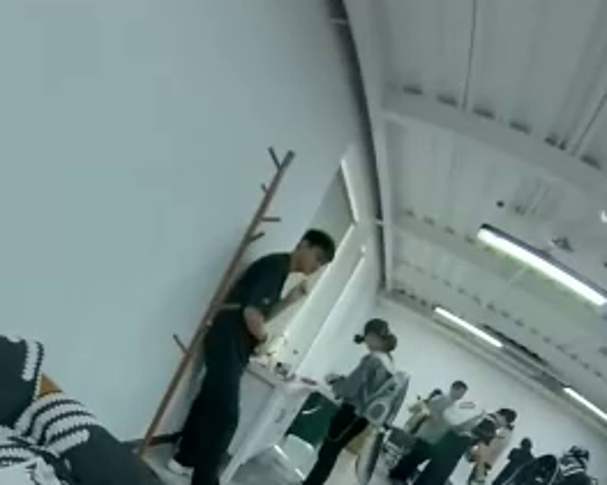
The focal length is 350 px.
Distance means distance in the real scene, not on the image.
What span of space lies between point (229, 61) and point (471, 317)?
5026 millimetres

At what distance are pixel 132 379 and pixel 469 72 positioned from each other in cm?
263.1

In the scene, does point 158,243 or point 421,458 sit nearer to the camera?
point 158,243

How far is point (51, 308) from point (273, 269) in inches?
44.18

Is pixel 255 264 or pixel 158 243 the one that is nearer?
pixel 158 243

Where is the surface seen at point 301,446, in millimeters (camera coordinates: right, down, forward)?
(54, 1847, 2863)

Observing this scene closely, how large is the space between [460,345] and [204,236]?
481.6 centimetres

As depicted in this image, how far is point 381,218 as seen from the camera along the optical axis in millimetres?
4482

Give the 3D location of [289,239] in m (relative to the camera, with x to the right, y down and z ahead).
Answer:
(-0.093, -0.026, 2.490)

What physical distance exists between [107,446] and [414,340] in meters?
5.22

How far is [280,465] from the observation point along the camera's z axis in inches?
105.40

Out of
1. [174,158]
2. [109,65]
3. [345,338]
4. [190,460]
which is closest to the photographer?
[109,65]

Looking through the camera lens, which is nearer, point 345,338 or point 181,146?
point 181,146

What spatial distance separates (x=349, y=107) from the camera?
2671 millimetres

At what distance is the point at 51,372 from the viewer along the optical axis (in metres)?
1.00

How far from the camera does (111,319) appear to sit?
48.50 inches

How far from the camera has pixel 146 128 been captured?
45.68 inches

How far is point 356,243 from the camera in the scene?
14.879ft

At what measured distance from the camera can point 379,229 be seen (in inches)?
187.68

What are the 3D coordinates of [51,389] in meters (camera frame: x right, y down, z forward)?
(-0.819, 0.443, 0.872)

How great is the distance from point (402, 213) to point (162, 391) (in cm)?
359.6

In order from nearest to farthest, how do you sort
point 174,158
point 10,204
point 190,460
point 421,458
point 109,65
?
1. point 10,204
2. point 109,65
3. point 174,158
4. point 190,460
5. point 421,458

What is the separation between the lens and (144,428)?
1635mm
